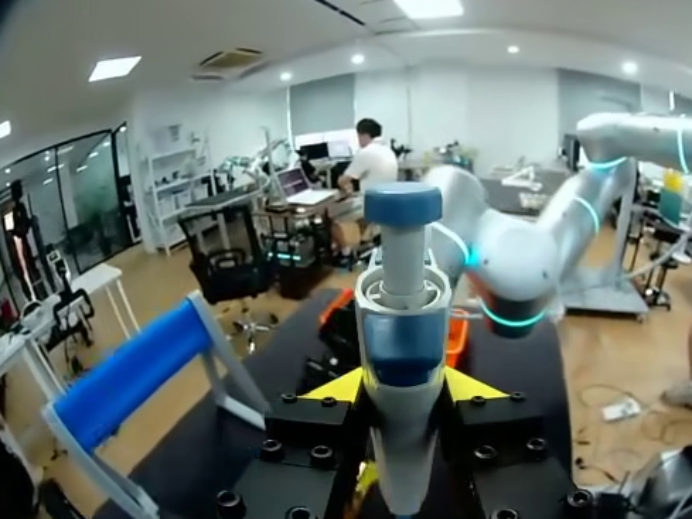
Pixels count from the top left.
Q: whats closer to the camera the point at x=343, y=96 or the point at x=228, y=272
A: the point at x=228, y=272
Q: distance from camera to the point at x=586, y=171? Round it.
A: about 0.4 meters
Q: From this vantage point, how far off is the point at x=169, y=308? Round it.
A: about 2.5 meters
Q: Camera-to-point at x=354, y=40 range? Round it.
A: about 3.2 meters
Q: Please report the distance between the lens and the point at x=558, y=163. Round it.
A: about 4.0 meters
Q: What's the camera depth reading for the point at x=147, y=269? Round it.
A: about 3.6 meters
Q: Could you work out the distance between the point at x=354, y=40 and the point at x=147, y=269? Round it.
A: about 4.1 meters
